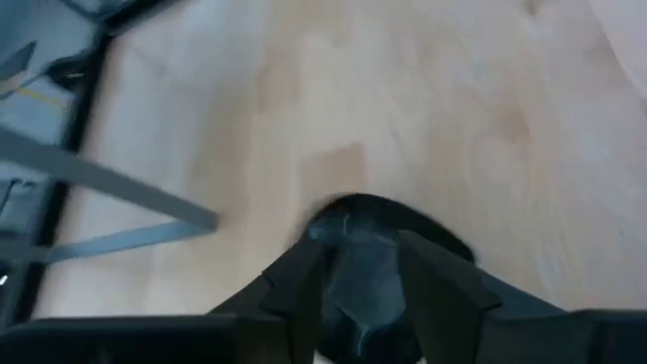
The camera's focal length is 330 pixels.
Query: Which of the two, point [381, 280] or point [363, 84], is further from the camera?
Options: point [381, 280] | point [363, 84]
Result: point [363, 84]
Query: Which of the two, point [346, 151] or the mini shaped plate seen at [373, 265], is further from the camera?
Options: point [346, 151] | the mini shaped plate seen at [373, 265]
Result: point [346, 151]
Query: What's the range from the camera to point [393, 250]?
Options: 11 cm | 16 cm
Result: 16 cm
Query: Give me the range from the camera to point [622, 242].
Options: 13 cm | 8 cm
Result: 13 cm
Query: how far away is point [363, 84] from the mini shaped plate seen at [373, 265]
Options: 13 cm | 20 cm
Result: 13 cm
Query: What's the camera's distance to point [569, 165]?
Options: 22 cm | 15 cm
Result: 15 cm
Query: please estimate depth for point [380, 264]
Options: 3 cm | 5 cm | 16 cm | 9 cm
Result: 16 cm
